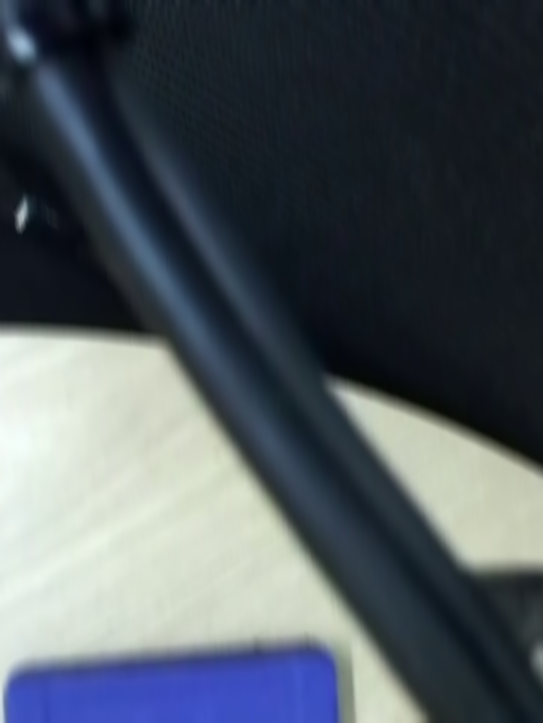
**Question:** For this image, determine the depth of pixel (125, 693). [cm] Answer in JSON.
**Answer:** {"answer_cm": 40.2}

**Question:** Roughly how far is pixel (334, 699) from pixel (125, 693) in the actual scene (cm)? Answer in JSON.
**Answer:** {"answer_cm": 8.0}

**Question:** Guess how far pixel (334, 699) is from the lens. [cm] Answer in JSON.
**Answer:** {"answer_cm": 41.6}

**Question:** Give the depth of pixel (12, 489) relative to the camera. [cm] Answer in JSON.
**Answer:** {"answer_cm": 43.3}

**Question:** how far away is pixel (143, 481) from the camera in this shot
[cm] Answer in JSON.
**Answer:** {"answer_cm": 43.9}

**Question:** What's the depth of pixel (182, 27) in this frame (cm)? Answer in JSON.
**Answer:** {"answer_cm": 40.5}

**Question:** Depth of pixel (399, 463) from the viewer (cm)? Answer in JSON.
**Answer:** {"answer_cm": 45.7}

